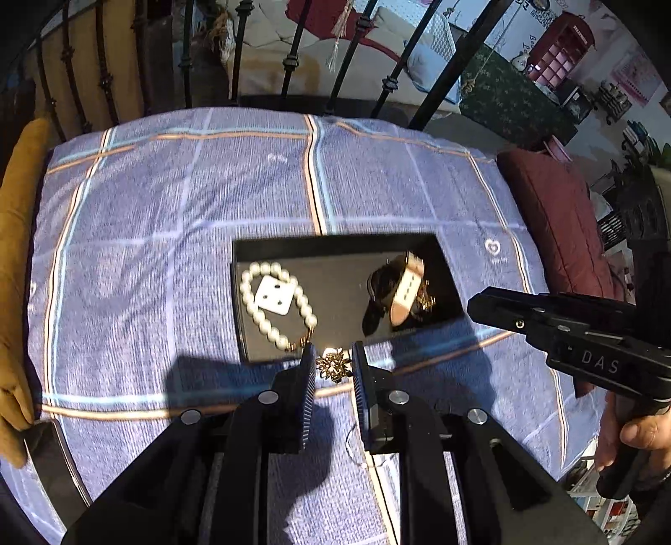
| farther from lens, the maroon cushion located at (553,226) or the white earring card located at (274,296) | maroon cushion |
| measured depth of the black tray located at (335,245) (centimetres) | 22.9 |
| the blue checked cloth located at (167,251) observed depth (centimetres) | 19.6 |
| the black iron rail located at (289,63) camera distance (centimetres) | 36.9 |
